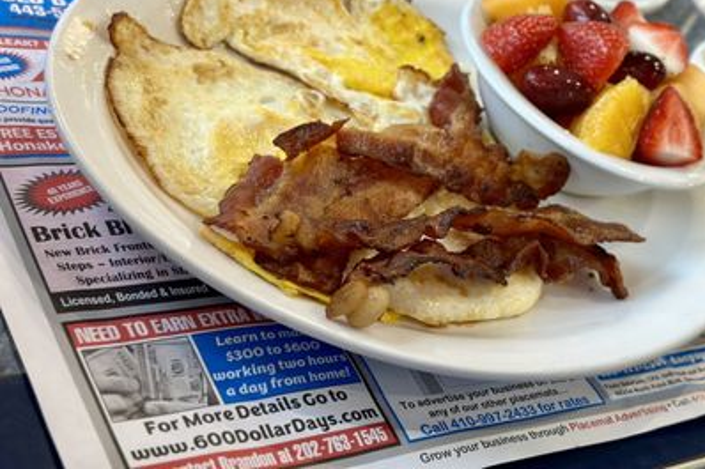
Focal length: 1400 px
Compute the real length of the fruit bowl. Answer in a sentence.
I'd guess 12.0 cm.
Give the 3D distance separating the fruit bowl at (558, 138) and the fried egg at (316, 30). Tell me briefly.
~12.0 cm
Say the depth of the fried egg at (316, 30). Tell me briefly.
62.3 cm or so.
